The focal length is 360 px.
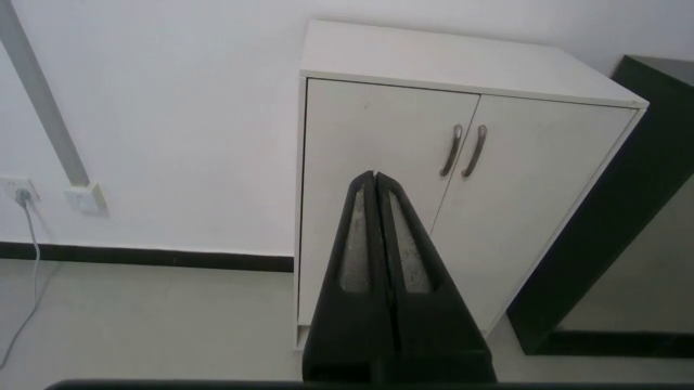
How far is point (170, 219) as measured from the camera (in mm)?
947

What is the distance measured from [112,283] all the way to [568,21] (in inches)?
50.41

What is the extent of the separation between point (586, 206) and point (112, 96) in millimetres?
1042

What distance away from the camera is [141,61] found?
68.8cm

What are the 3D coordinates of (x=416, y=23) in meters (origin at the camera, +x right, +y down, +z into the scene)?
(0.134, -0.331, 0.666)

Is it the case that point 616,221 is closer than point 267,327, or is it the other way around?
point 616,221

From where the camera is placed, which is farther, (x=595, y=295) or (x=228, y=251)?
(x=228, y=251)

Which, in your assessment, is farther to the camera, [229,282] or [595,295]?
[229,282]

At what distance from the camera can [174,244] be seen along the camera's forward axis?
1.006 metres

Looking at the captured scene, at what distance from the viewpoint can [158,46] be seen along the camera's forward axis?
2.206 feet

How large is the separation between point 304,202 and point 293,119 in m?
0.281

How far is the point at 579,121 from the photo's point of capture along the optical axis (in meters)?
0.508

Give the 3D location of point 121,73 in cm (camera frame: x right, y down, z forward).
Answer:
(-44.5, -25.0, 70.0)

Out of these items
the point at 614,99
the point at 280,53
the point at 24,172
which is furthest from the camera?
the point at 24,172

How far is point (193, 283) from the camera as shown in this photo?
1.026 m

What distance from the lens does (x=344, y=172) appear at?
0.536 m

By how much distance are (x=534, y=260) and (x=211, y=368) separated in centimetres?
77.7

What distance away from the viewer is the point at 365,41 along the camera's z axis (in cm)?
56.1

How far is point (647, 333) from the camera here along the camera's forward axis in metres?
0.963

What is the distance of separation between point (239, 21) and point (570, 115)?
22.76 inches

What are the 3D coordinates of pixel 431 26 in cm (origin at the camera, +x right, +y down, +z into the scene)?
(16.2, -32.7, 67.0)

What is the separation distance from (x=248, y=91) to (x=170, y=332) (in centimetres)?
65.0

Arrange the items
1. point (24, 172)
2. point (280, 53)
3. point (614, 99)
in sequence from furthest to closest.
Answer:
point (24, 172) → point (280, 53) → point (614, 99)
